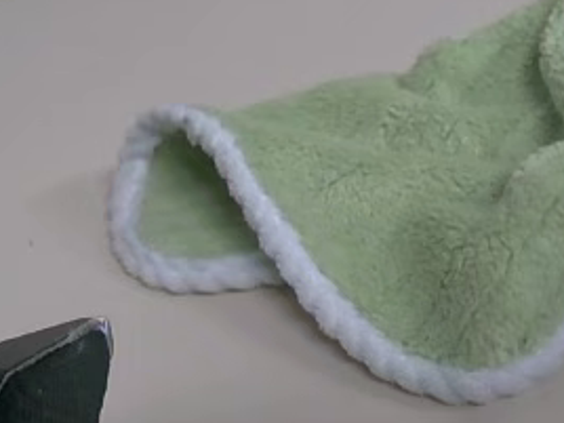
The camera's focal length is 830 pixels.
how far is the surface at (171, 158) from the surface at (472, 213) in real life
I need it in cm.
The distance is about 9 centimetres.
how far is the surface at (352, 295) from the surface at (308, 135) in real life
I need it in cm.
The distance is about 7 centimetres.
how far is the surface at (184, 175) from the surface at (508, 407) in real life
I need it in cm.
The distance is about 12 centimetres.
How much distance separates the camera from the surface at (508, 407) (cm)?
The camera is 18 centimetres from the surface at (508, 407).
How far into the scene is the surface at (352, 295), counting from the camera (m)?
Roughly 0.21 metres.
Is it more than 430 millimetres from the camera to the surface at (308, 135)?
nope
